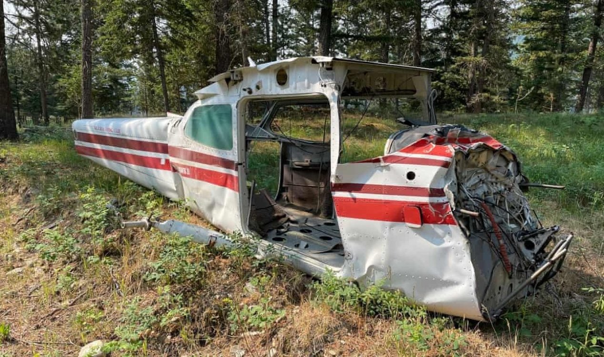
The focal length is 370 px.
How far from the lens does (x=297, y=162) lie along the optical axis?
565 cm

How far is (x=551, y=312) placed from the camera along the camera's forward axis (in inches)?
127

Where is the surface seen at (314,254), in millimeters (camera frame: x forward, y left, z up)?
(3945, -130, -819)

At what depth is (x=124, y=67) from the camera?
26.3 meters

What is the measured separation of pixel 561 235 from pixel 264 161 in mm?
6237

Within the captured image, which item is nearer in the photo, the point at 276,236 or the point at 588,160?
the point at 276,236

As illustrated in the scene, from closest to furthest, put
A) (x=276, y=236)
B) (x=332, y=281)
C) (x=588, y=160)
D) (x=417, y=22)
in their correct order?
(x=332, y=281)
(x=276, y=236)
(x=588, y=160)
(x=417, y=22)

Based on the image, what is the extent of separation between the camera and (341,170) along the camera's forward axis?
3.10 m

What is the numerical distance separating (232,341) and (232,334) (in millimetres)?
84

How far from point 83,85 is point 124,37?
4.68m

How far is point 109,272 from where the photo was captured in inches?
156

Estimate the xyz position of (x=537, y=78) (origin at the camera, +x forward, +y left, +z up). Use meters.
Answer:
(25.33, -16.16, 6.86)

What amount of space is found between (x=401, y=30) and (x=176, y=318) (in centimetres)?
1721

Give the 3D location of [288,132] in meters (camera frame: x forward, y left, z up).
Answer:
(8.15, 0.29, 1.03)

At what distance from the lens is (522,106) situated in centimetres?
2900

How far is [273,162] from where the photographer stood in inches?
332

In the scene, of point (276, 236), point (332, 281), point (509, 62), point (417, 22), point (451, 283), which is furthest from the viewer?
point (509, 62)

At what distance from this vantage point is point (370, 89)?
4527 mm

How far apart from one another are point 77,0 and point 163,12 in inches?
119

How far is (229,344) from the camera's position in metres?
3.00

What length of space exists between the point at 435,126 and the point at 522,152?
22.3ft

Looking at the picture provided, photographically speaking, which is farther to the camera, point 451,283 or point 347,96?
point 347,96

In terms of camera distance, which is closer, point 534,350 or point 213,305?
point 534,350
